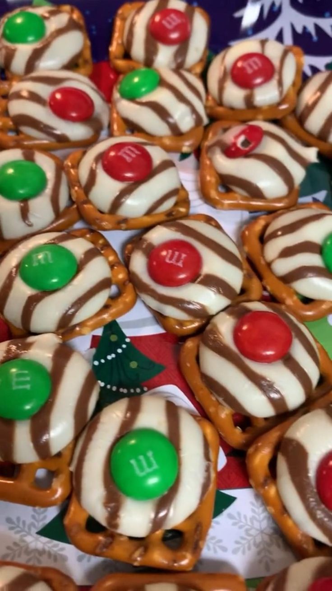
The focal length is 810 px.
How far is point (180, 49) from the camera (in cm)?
22.0
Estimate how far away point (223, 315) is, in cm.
18.0
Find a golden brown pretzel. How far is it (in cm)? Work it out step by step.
Pixel: (152, 541)
Edges: (87, 553), (213, 501)
Apparent span = √((213 − 87)² + (553 − 501)²) = 136 px
True span ≈ 2.7 cm
Distance from the camera = focal length × true span ÷ apparent span = 810 × 2.7 ÷ 136 = 16.1 cm
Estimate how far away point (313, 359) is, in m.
0.17
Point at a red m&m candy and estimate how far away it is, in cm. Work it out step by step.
Pixel: (262, 337)
Edges: (234, 328), (290, 345)
Apparent span = √((290 − 234)² + (345 − 328)²) = 59 px
True span ≈ 1.2 cm
Distance from the camera = focal length × true span ÷ apparent span = 810 × 1.2 ÷ 59 = 16.5 cm
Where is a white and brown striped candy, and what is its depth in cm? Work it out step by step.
Pixel: (104, 485)
Edges: (92, 516), (190, 415)
Apparent span = √((190 − 92)² + (516 − 415)²) = 141 px
True span ≈ 2.8 cm
Distance from the camera = focal length × true span ÷ apparent span = 810 × 2.8 ÷ 141 = 16.1 cm
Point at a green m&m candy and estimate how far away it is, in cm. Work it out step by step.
Pixel: (144, 464)
Edges: (143, 500), (144, 428)
Apparent span = √((144 − 143)² + (500 − 428)²) = 72 px
True span ≈ 1.4 cm
Distance from the camera = focal length × true span ÷ apparent span = 810 × 1.4 ÷ 72 = 15.8 cm
